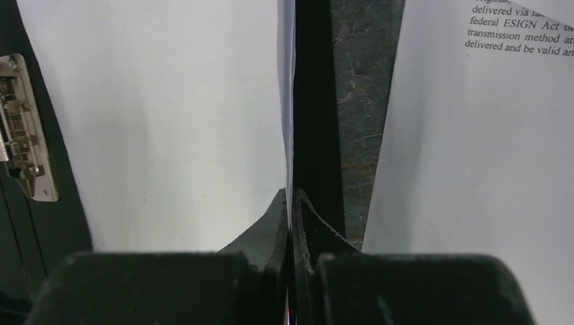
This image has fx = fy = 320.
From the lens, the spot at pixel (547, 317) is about 141 mm away.
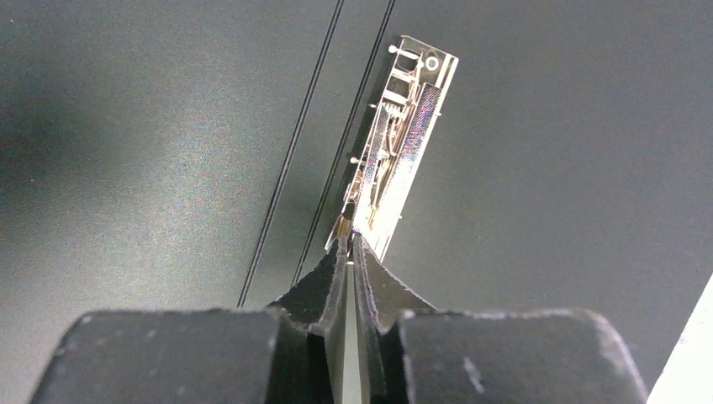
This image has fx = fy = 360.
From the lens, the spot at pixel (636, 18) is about 171 mm away.
